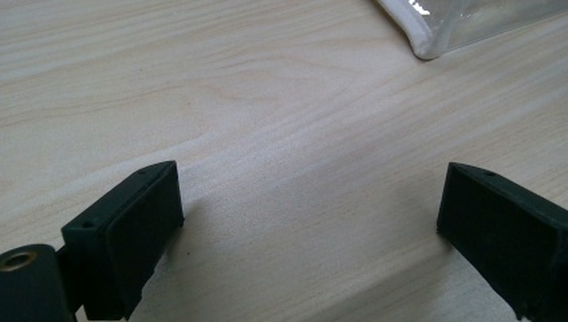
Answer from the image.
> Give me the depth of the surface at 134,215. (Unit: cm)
Roughly 6.7 centimeters from the viewpoint.
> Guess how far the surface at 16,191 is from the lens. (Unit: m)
Around 0.108 meters.
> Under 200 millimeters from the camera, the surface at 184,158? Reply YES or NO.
YES
